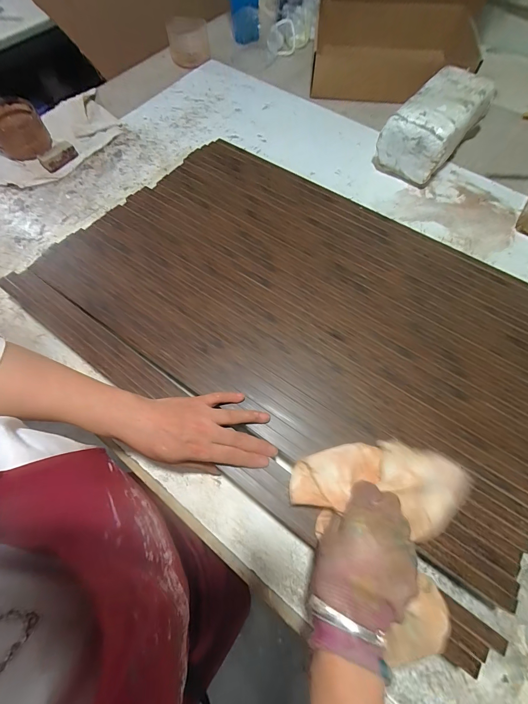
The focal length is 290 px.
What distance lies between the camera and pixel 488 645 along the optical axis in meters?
0.281

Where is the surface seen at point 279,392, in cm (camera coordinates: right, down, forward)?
(2.0, 5.3, 38.2)

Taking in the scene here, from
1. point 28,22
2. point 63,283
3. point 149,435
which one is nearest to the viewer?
point 149,435

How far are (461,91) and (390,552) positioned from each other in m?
0.773

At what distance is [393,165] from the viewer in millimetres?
600

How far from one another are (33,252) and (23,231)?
65 millimetres

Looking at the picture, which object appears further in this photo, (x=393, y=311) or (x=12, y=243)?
(x=12, y=243)

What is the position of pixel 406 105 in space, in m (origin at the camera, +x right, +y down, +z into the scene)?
(0.260, -0.447, 0.532)

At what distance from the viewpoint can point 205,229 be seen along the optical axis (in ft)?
1.636

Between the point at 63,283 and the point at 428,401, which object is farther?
the point at 63,283

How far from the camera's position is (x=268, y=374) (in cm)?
39.3

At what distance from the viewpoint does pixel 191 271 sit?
1.522ft

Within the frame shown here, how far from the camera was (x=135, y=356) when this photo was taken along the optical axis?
15.71 inches

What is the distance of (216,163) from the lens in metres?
0.571

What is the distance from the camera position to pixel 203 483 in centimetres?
37.6

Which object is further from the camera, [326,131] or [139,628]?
[326,131]

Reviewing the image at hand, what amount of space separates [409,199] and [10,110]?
35.38 inches

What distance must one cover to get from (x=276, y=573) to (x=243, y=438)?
0.159 metres

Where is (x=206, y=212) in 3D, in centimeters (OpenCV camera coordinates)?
(-10.1, -24.6, 51.5)

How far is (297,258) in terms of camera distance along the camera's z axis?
1.543 ft

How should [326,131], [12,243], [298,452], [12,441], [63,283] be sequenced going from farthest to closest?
[326,131] > [12,243] > [63,283] > [298,452] > [12,441]

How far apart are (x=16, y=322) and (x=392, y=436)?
59.4cm

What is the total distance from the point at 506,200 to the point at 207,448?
73.8 centimetres
